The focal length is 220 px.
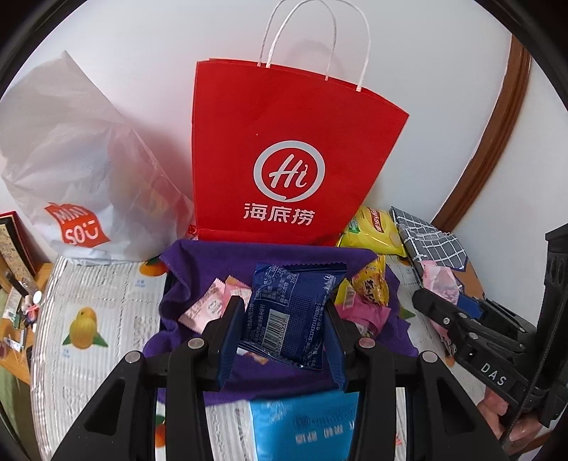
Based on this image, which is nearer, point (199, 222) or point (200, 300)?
point (200, 300)

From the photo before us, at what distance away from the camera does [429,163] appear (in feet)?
1.352

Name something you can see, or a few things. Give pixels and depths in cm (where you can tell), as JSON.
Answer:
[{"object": "dark blue snack packet", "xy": [289, 312], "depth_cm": 10.7}, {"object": "white plastic bag", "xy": [71, 170]}, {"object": "red paper bag", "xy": [287, 156], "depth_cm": 22.5}, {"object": "purple cloth", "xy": [199, 258], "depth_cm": 30.3}, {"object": "light blue packet", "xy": [302, 426], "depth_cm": 15.1}]

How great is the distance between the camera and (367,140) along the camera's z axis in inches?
8.33

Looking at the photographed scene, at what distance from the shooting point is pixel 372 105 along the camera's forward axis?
17.7 cm

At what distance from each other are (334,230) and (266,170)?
0.145m

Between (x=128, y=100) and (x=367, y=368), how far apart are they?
1.303 ft

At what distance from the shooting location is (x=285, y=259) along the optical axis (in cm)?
33.8

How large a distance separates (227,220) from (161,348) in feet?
0.607

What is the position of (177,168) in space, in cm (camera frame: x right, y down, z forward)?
(-17.5, -13.2, 32.4)

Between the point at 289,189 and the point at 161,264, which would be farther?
the point at 161,264

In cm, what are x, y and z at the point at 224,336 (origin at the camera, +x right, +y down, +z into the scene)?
(-2.2, 3.5, 7.9)

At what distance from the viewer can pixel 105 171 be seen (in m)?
0.158

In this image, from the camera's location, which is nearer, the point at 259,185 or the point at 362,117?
the point at 362,117

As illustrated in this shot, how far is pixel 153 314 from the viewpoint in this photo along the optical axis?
0.804 feet

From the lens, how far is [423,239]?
18.33 inches

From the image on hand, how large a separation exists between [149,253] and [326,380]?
0.291 meters

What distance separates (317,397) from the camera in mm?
176
